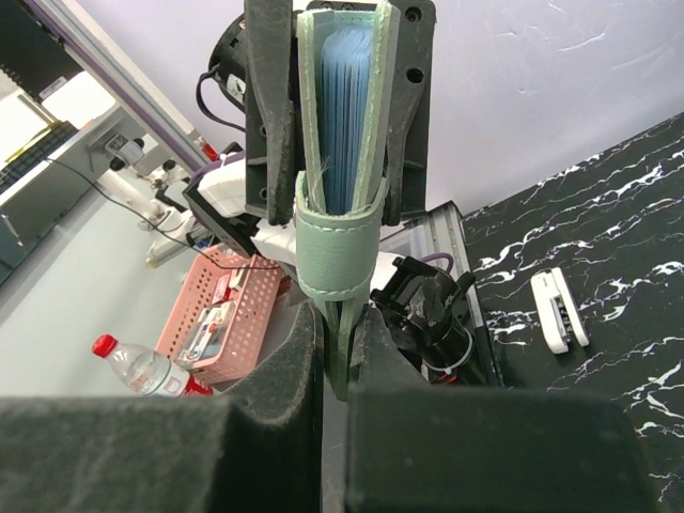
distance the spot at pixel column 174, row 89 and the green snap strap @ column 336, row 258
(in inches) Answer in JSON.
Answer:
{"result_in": 26.8}
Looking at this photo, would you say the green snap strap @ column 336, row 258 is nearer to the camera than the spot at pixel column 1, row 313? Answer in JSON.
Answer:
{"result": true}
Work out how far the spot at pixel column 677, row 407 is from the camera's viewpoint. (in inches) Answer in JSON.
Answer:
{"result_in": 14.9}
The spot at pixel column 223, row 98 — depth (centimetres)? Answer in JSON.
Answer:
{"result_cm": 71.0}
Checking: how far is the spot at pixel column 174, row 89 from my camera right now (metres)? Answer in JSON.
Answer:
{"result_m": 0.700}
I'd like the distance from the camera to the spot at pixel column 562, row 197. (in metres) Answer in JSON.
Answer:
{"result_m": 0.639}
